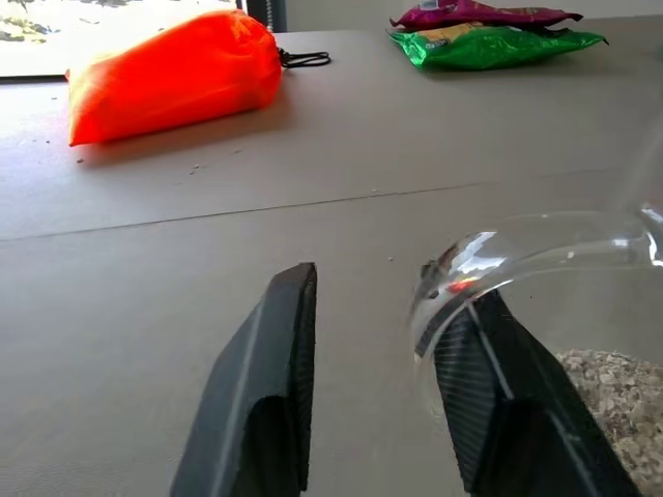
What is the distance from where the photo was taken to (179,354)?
0.150 metres

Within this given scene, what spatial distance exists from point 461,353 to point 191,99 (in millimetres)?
274

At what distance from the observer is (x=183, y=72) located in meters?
0.281

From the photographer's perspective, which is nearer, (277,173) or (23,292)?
(23,292)

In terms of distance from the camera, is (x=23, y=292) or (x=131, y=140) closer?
(x=23, y=292)

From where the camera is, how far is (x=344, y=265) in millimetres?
188

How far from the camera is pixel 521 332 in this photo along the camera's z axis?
0.234 ft

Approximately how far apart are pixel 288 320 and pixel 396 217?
0.152 m

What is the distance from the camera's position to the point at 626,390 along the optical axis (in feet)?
0.458

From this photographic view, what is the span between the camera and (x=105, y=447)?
124 mm

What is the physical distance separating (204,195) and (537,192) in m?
0.189

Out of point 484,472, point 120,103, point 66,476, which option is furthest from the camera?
point 120,103

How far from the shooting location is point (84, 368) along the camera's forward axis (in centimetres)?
14.5

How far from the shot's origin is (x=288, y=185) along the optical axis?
24.0 centimetres

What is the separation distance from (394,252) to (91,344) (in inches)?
5.20

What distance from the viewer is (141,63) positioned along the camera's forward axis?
27.5 centimetres

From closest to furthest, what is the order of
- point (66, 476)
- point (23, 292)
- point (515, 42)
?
point (66, 476) → point (23, 292) → point (515, 42)

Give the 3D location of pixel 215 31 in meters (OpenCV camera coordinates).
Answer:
(-0.085, -0.159, 0.295)

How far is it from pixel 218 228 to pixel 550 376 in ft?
0.572

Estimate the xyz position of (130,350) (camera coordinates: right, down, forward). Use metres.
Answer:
(-0.076, 0.038, 0.151)

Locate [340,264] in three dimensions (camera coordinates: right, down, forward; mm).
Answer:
(3, 7, 188)

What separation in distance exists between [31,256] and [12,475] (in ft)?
0.353
